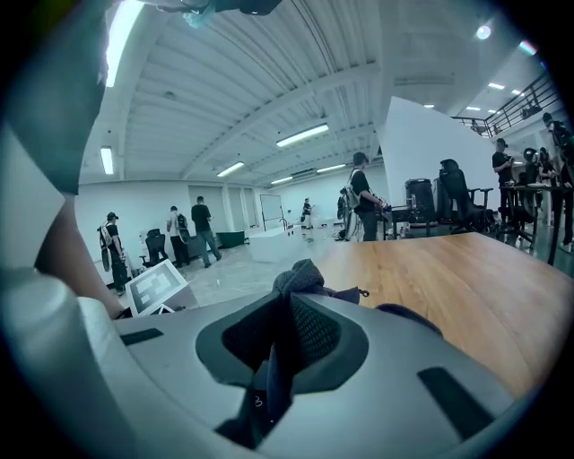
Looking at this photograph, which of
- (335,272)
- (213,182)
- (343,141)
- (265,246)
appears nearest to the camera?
(335,272)

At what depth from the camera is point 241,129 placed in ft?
7.14

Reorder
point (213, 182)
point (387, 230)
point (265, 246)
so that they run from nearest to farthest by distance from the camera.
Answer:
point (387, 230) < point (265, 246) < point (213, 182)

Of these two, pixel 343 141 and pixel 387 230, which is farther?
pixel 343 141

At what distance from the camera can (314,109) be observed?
2111 millimetres

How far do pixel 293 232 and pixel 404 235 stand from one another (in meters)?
2.46

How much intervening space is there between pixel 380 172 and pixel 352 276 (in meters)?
5.62

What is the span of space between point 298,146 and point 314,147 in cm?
46.8

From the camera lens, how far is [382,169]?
4298mm

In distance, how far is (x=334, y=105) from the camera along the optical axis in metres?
1.97

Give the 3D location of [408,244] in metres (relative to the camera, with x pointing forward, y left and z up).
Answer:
(0.569, -0.640, -0.094)

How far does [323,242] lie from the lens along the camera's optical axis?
145.09 inches

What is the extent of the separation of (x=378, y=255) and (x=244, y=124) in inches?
112.69

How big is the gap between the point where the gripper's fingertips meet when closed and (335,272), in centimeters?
43.7

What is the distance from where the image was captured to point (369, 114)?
216.8 centimetres

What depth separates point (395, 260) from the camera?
1.486 ft

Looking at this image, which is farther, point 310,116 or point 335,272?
point 310,116

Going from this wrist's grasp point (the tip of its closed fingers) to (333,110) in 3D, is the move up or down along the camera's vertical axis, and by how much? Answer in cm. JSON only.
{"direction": "up", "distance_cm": 238.1}

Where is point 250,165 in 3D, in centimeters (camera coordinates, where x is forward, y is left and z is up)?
(448.2, 129.1, 217.6)

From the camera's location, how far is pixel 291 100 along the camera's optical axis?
1634mm

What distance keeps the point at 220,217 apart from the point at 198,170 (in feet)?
6.85

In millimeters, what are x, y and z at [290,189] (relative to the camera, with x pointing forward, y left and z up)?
(5476, -129, 1531)

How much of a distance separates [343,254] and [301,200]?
16.125 feet

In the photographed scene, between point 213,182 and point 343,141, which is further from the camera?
point 213,182

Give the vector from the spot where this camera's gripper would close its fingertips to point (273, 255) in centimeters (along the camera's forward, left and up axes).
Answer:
(274.8, 27.3, -56.0)

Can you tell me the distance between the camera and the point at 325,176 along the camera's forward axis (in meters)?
4.99

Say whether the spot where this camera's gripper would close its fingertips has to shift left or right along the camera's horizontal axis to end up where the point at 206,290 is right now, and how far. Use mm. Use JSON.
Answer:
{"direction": "left", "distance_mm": 1339}
